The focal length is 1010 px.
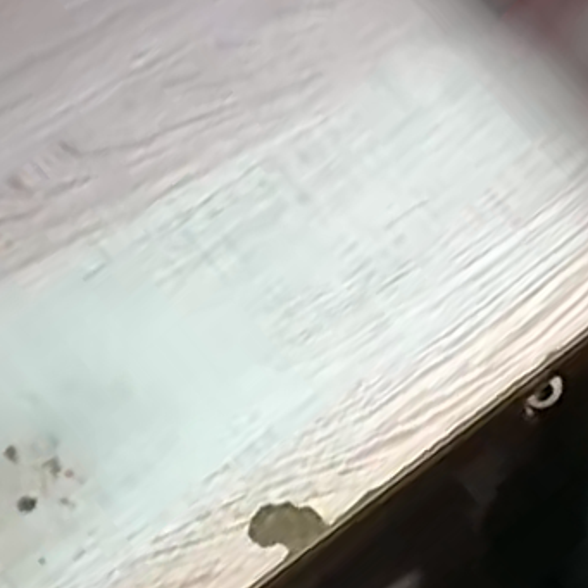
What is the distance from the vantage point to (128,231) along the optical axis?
423 mm

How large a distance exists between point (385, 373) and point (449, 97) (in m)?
0.134

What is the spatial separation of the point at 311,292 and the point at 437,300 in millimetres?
51

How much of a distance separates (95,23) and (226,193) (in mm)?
107

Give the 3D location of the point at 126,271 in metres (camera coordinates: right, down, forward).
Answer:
(-0.069, -0.009, 0.414)

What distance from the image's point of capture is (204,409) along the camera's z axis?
0.392 metres

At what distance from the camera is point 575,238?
16.44 inches

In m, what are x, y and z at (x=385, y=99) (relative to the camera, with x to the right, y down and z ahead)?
(0.040, -0.086, 0.456)

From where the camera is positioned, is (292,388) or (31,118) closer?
(292,388)

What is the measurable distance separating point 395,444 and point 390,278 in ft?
0.240

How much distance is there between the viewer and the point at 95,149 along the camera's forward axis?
1.450 feet

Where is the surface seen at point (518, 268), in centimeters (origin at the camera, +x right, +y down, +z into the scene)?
(9.1, -1.0, 41.6)

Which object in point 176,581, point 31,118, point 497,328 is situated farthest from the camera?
point 31,118

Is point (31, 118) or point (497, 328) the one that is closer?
point (497, 328)

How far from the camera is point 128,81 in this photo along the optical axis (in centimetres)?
45.5

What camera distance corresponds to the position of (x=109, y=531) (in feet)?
1.212

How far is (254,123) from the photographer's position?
1.473 ft

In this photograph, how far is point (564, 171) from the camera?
0.436 metres

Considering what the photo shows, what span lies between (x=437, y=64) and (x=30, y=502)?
0.846 feet

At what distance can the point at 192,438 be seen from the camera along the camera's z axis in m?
0.387

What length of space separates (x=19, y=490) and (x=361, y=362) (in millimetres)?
141

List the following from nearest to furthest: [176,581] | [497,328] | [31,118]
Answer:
[176,581] → [497,328] → [31,118]

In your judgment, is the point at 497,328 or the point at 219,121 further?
the point at 219,121
